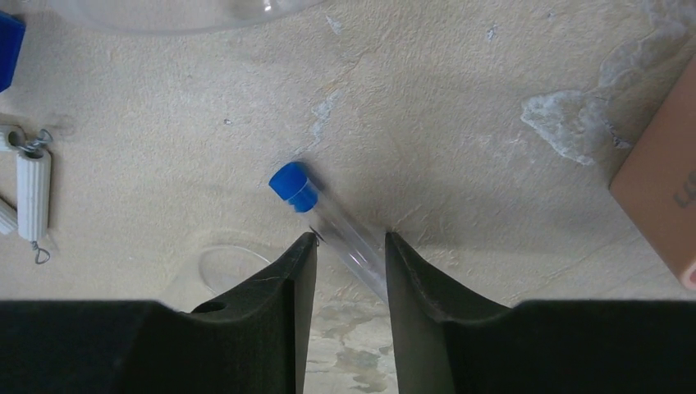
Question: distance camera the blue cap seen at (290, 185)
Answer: Close to 13.3 centimeters.

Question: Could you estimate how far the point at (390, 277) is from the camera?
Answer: Its depth is about 13.6 centimeters.

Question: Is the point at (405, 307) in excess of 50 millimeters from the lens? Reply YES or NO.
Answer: YES

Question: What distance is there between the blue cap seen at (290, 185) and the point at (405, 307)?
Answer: The distance is about 6.3 centimeters.

